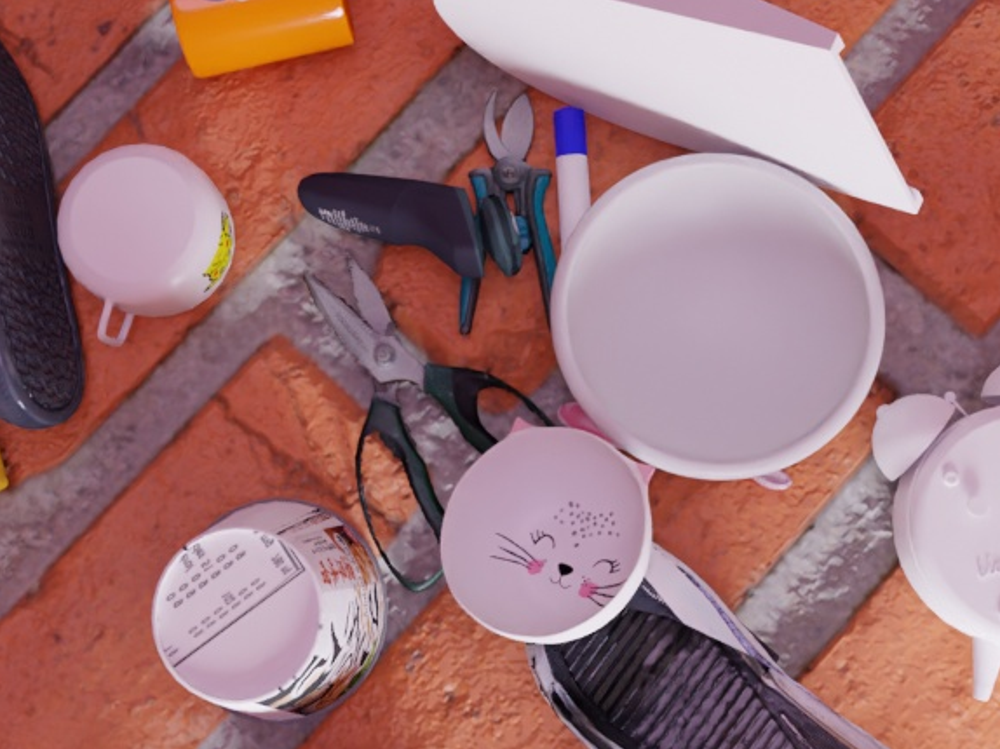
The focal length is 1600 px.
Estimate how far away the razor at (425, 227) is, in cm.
91.2
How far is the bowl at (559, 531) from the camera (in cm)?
84.8
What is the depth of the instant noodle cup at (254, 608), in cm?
84.0
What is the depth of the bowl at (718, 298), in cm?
88.0
